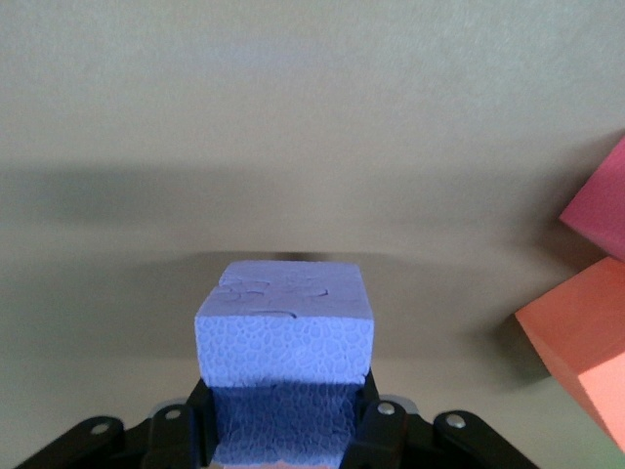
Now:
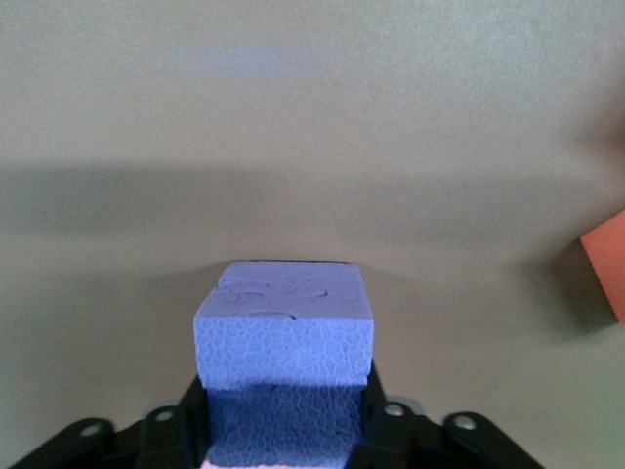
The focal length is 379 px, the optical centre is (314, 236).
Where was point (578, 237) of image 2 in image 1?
[514, 312]
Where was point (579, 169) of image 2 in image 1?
[510, 262]
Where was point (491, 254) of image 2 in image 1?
[445, 325]
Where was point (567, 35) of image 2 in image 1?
[493, 169]
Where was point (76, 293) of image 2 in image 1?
[121, 358]
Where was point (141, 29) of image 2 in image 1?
[172, 173]
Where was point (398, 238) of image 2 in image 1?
hidden
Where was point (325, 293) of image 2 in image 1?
moved
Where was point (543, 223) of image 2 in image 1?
[484, 301]
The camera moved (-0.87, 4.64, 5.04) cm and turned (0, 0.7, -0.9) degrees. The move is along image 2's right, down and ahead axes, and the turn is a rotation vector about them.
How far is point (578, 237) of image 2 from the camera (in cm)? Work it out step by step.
Match in image 1: (514, 312)
Lens distortion: small
With the camera's turn undone = (514, 312) rotated by (0, -0.7, 0.9) degrees = (507, 315)
Shift in y = 315 - 237 = 78 px
Pixels from centre = 315 - 236 = 79 px
Depth = (focal length * move down - pixels from centre * move ahead) / shift = (379 * 4.64 - 79 * 5.04) / 78 = (1758.56 - 398.16) / 78 = 1360.4 / 78 = 17.4 cm
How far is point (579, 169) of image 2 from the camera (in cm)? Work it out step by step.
Match in image 1: (510, 262)
Lens distortion: small
With the camera's turn undone = (510, 262) rotated by (0, -0.7, 0.9) degrees = (504, 265)
Shift in y = 265 - 169 = 96 px
Pixels from centre = 265 - 236 = 29 px
Depth = (focal length * move down - pixels from centre * move ahead) / shift = (379 * 4.64 - 29 * 5.04) / 96 = (1758.56 - 146.16) / 96 = 1612.4 / 96 = 16.8 cm
